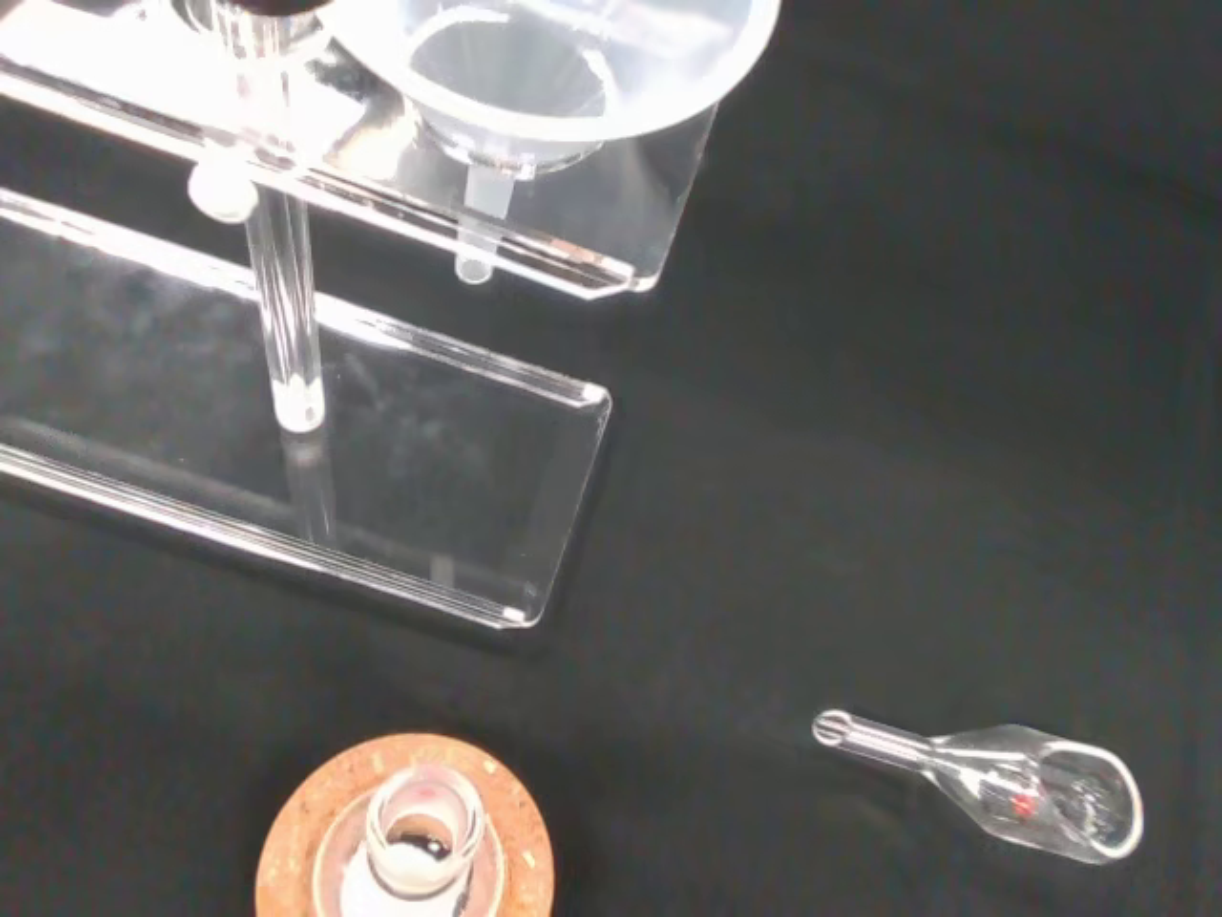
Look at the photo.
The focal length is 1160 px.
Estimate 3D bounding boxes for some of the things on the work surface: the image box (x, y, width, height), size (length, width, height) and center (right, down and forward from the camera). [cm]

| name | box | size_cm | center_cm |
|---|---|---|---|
| clear glass volumetric flask | [813, 711, 331, 154] | [10.4, 3.2, 2.0] | [11.8, 10.2, 37.4] |

